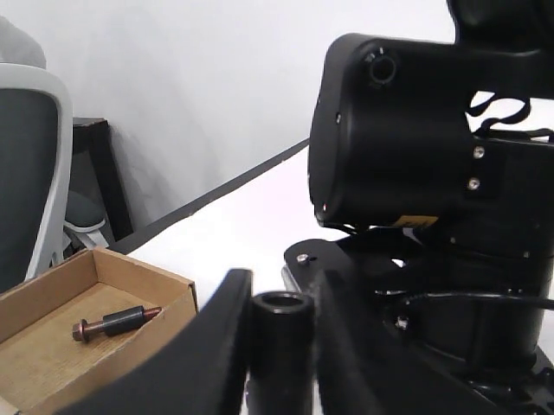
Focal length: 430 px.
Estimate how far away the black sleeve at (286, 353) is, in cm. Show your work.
True span: about 1.5 cm
Endpoints: (251, 352), (311, 354)
Span in the image = sqrt((311 - 251)^2 + (354 - 352)^2) = 60 px
Distance from the camera = focal length * true span / span in the image = 430 * 1.5 / 60 = 10.8 cm
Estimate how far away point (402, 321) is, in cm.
18.9
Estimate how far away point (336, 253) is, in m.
0.193
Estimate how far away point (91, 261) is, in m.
0.463
